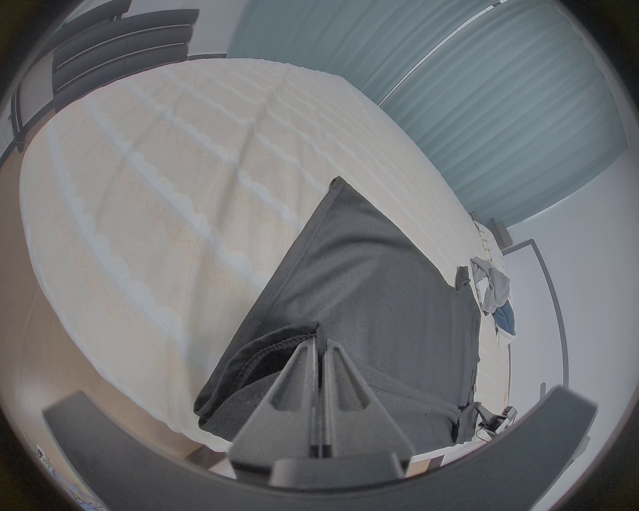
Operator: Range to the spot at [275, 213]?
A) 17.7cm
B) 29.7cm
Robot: A
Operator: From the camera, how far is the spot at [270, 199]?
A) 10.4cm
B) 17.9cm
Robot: B
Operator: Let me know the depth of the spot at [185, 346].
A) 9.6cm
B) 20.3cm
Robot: A
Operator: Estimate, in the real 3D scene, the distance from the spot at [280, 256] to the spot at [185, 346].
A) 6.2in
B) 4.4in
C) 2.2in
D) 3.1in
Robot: B
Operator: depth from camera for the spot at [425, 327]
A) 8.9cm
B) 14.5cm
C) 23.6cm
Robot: C
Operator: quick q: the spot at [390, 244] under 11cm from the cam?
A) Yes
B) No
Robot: B
